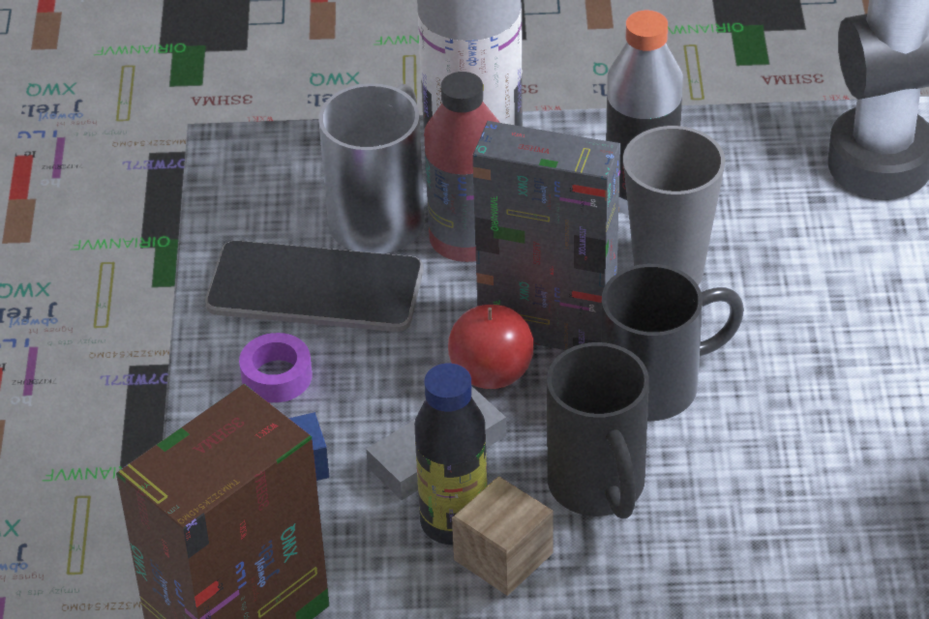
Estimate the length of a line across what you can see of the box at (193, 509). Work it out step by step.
Actual size ~ 12.1 cm
Endpoints: (124, 517), (318, 497)
Apparent size = sqrt((318 - 124)**2 + (517 - 497)**2) = 195 px
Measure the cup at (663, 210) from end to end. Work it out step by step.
Actual size ~ 9.9 cm
Endpoints: (653, 263), (680, 127)
Apparent size = sqrt((680 - 653)**2 + (263 - 127)**2) = 139 px
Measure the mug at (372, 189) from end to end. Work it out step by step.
Actual size ~ 12.5 cm
Endpoints: (367, 84), (376, 251)
Apparent size = sqrt((376 - 367)**2 + (251 - 84)**2) = 167 px
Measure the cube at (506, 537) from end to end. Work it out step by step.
Actual size ~ 6.7 cm
Endpoints: (462, 507), (542, 561)
Apparent size = sqrt((542 - 462)**2 + (561 - 507)**2) = 97 px
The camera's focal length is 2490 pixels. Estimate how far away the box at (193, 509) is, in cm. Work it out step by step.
Distance = focal length * actual size / apparent size = 2490 * 12.1 / 195 = 154.5 cm
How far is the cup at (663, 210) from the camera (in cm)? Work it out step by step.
Distance = focal length * actual size / apparent size = 2490 * 9.9 / 139 = 177.3 cm
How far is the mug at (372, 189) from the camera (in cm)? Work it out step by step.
Distance = focal length * actual size / apparent size = 2490 * 12.5 / 167 = 186.4 cm
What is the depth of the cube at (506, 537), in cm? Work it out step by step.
Distance = focal length * actual size / apparent size = 2490 * 6.7 / 97 = 172.0 cm
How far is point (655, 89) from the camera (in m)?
1.797
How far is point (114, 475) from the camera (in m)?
2.937
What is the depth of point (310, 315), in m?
1.807
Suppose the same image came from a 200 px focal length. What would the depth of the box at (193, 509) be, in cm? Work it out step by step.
Distance = focal length * actual size / apparent size = 200 * 12.1 / 195 = 12.4 cm
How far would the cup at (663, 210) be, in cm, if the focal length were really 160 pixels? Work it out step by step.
Distance = focal length * actual size / apparent size = 160 * 9.9 / 139 = 11.4 cm
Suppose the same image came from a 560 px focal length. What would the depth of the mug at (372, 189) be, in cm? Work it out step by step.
Distance = focal length * actual size / apparent size = 560 * 12.5 / 167 = 41.9 cm
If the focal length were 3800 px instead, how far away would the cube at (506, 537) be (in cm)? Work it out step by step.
Distance = focal length * actual size / apparent size = 3800 * 6.7 / 97 = 262.5 cm
